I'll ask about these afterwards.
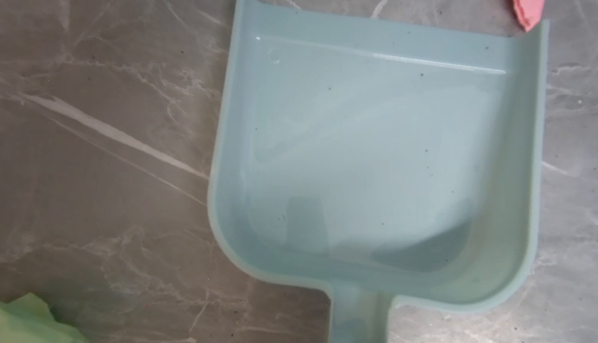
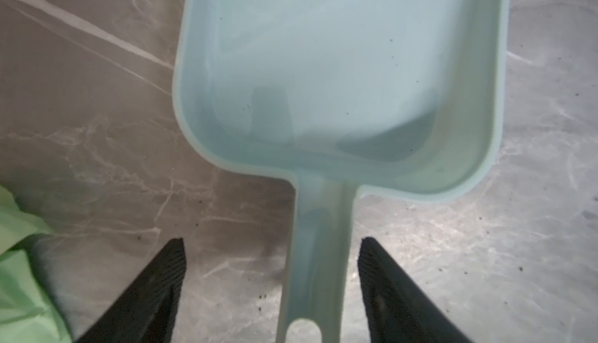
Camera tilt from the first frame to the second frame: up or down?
down

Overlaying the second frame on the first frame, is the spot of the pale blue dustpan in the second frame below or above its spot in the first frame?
above

